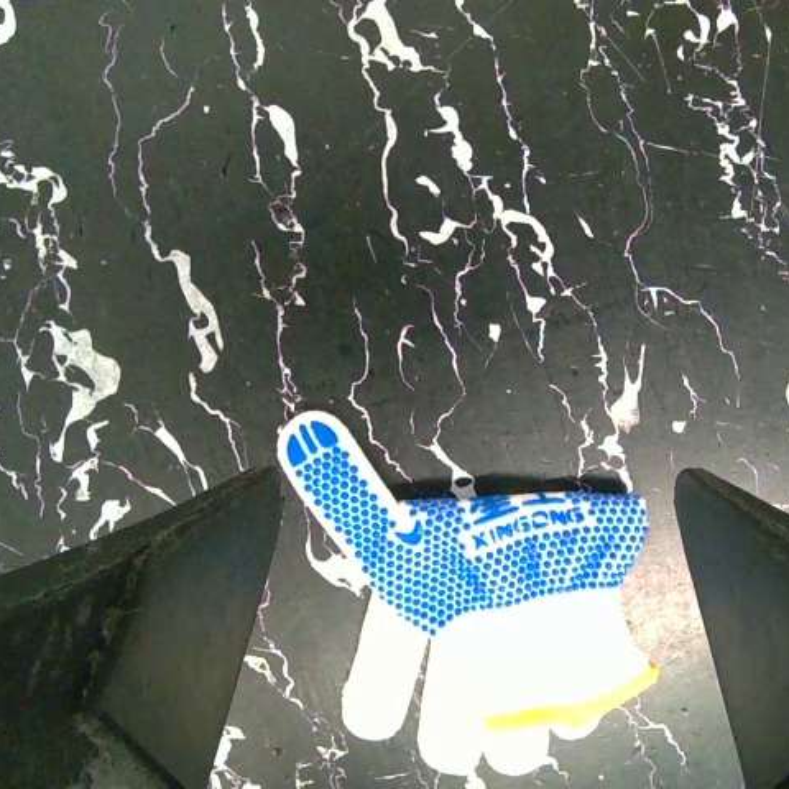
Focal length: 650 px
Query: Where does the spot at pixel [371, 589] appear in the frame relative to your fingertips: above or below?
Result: below
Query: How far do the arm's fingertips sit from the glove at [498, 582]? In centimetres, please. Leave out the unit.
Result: 12.3
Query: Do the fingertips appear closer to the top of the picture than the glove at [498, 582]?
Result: yes
